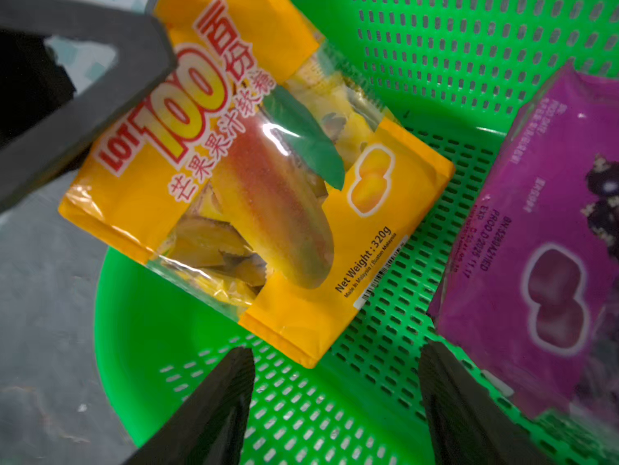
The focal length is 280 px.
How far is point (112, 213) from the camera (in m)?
0.114
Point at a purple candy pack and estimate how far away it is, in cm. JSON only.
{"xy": [596, 245], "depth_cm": 11.3}
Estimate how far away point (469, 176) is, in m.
0.197
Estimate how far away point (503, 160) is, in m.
0.130
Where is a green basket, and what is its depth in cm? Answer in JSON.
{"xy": [456, 41], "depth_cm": 16.4}
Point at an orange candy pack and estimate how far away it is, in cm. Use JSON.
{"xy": [258, 183], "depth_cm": 12.8}
